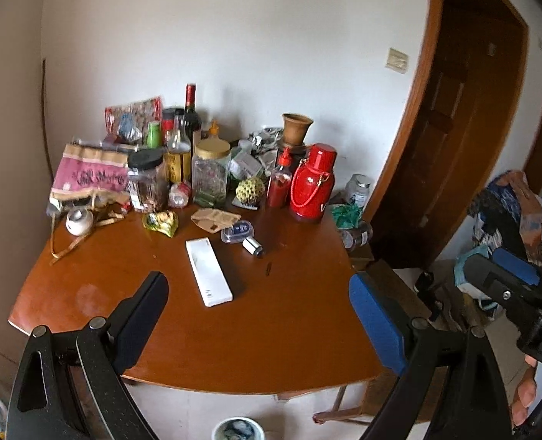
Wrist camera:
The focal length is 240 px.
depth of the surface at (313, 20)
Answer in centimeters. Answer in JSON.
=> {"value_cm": 53.8}
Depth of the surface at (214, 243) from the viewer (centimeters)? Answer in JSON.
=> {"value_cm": 51.6}
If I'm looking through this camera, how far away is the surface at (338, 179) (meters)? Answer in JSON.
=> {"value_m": 0.960}
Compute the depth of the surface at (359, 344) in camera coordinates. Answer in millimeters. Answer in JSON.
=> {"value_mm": 375}
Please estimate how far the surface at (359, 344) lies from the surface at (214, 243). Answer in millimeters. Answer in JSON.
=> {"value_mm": 372}
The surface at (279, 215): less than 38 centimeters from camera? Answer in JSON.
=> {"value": false}
